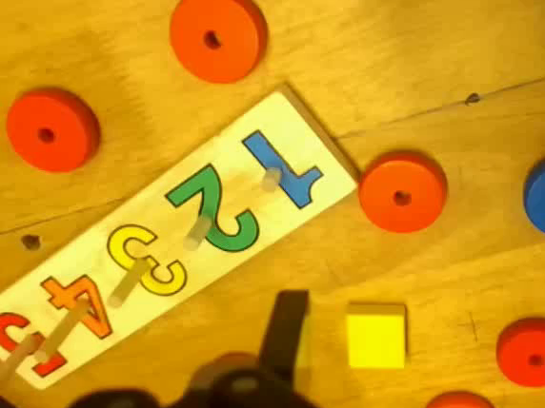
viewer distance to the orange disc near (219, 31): 28cm
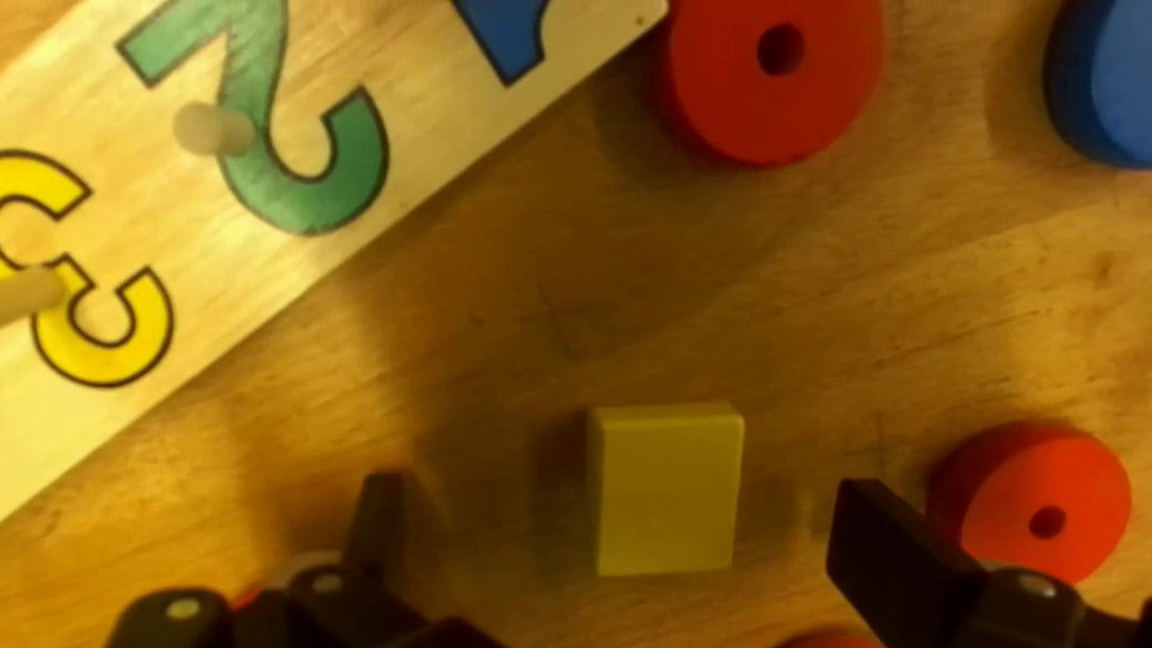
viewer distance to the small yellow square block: 15cm
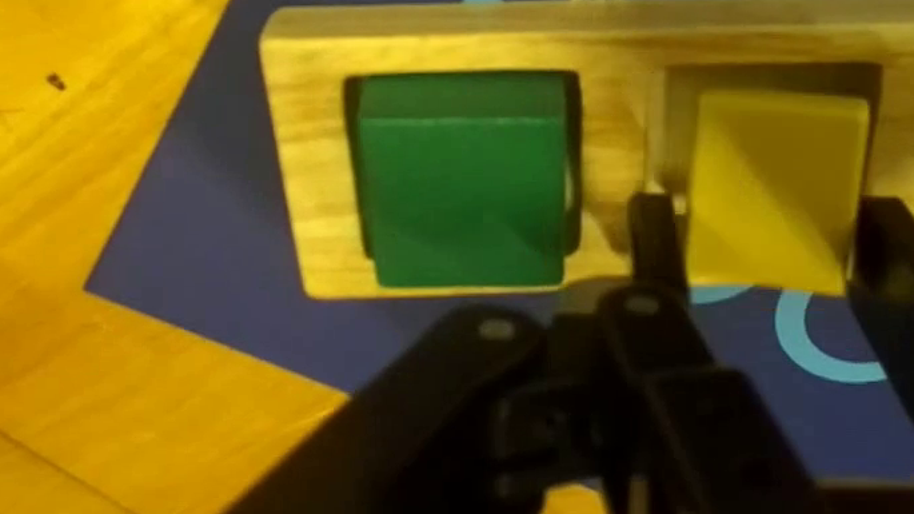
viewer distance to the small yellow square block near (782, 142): 16cm
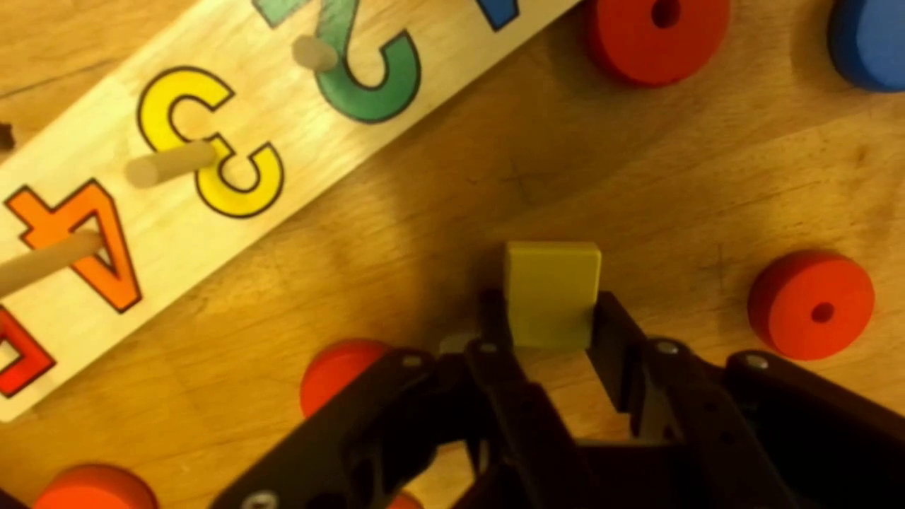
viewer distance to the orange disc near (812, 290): 16cm
